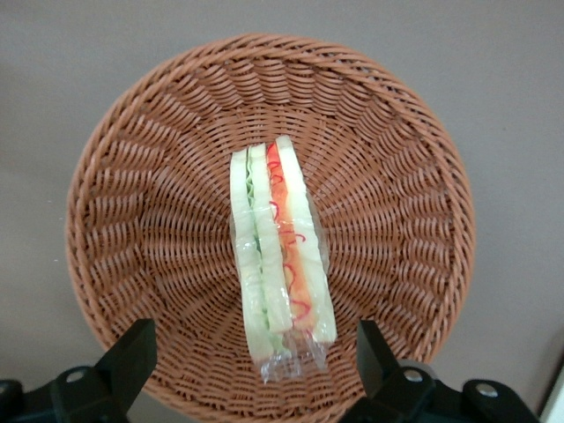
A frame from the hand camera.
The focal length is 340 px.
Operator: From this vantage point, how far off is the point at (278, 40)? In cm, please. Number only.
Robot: 22.1
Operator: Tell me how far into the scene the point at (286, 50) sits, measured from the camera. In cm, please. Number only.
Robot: 22.2
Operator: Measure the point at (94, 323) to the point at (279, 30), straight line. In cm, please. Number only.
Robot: 26.9
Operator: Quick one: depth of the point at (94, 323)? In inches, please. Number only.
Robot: 10.0
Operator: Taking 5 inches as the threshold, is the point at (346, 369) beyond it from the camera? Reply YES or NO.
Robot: YES
